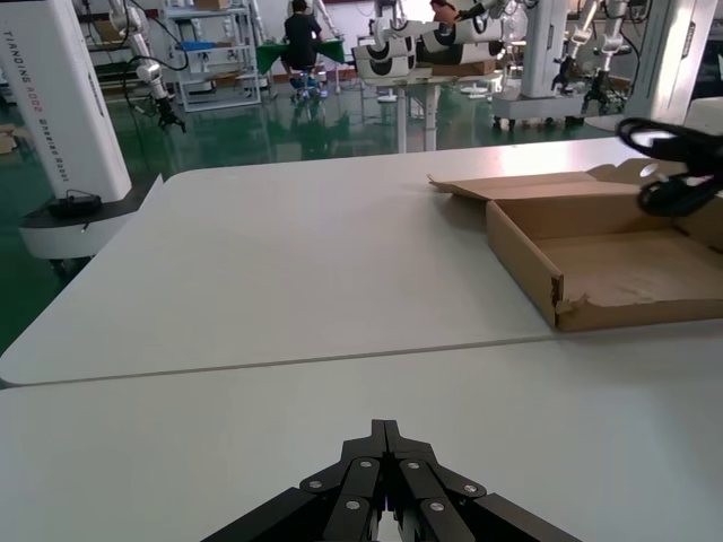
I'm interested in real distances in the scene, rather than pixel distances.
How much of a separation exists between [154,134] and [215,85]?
1.329 m

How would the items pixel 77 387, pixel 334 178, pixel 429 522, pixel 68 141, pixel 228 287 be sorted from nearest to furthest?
pixel 429 522 → pixel 77 387 → pixel 228 287 → pixel 334 178 → pixel 68 141

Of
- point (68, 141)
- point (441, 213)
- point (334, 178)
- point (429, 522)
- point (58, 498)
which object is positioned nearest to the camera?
point (429, 522)

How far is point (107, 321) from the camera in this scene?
0.439 meters

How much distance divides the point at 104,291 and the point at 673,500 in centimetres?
53.1

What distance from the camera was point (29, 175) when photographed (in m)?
3.583

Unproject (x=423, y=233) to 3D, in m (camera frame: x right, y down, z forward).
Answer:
(0.083, -0.046, 0.574)

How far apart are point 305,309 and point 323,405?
0.129 meters

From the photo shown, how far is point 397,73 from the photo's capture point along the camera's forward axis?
7.006 ft

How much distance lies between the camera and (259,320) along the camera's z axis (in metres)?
0.430

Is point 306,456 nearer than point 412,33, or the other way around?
point 306,456

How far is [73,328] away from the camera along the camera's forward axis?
43.2 centimetres

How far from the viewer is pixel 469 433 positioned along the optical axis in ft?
0.980

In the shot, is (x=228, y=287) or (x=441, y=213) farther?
(x=441, y=213)

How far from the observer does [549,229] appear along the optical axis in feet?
1.721

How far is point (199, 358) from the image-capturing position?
38.3 centimetres

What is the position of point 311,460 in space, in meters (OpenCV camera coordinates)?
(-0.031, 0.125, 0.289)

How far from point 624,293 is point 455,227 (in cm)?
21.6

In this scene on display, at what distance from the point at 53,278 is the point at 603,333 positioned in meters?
2.374

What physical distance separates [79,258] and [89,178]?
363 millimetres

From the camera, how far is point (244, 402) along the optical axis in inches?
13.23

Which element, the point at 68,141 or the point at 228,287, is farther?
the point at 68,141

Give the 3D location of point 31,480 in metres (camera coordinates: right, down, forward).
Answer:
(-0.214, 0.138, 0.287)
